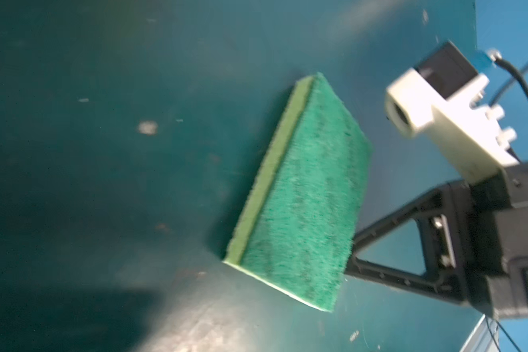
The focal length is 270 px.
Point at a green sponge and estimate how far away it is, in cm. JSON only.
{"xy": [295, 228], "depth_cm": 13.9}
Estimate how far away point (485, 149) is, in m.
0.150
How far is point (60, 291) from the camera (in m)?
0.089
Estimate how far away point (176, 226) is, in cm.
11.5
